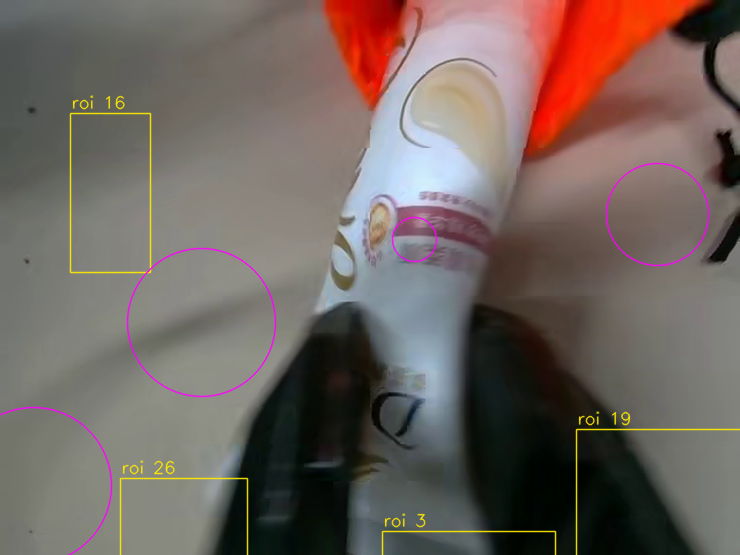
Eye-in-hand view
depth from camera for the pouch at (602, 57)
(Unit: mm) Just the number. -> 102
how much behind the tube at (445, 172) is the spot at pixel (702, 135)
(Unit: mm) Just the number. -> 28
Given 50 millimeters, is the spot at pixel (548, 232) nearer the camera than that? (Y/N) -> N.
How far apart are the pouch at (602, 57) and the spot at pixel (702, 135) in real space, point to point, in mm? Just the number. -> 44
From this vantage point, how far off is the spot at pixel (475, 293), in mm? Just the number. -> 92
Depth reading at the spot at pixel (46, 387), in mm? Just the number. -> 106
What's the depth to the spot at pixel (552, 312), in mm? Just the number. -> 103
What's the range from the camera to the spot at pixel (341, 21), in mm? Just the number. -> 126
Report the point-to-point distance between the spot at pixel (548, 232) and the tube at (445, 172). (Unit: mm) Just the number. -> 36
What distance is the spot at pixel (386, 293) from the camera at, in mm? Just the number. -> 91
